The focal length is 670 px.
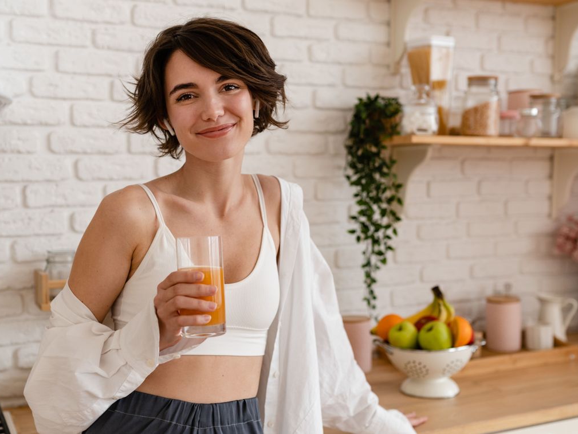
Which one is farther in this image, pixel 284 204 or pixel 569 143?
pixel 569 143

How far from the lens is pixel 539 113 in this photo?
2.29 metres

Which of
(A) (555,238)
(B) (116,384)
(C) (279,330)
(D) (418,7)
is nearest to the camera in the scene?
(B) (116,384)

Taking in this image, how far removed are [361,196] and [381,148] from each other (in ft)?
0.56

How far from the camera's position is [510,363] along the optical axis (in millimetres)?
2238

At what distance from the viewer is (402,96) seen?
2.31 metres

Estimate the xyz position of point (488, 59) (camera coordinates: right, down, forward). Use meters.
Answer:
(0.72, -0.56, 2.44)

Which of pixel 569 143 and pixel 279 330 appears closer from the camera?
pixel 279 330

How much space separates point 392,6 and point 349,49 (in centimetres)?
21

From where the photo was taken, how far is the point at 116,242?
48.1 inches

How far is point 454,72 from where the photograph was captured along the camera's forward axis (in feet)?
7.80

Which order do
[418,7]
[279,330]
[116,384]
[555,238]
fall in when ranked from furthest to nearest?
[555,238]
[418,7]
[279,330]
[116,384]

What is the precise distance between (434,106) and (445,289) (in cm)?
71

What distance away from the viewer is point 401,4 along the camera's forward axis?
86.3 inches

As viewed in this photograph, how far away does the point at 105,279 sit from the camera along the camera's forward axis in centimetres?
122

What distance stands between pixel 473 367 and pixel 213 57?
141 centimetres

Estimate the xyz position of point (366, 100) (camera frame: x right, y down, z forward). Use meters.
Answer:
(0.25, -0.38, 2.20)

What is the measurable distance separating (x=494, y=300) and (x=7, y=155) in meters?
1.63

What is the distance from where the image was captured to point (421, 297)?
7.83 feet

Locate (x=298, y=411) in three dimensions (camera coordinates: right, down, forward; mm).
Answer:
(21, 429, 1480)

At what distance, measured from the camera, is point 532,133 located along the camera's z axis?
88.8 inches

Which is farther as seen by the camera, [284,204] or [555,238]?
[555,238]

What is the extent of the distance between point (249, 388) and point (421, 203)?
117 cm
